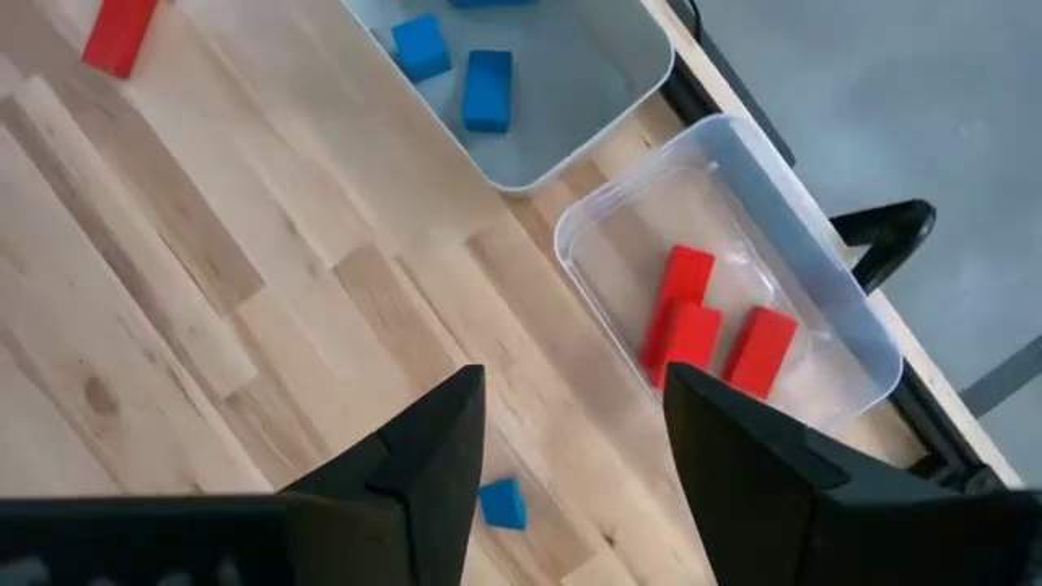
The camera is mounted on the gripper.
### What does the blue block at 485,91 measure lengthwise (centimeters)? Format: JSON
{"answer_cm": 6}

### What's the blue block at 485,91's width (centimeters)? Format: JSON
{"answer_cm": 3}

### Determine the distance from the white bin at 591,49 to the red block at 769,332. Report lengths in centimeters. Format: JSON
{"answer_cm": 24}

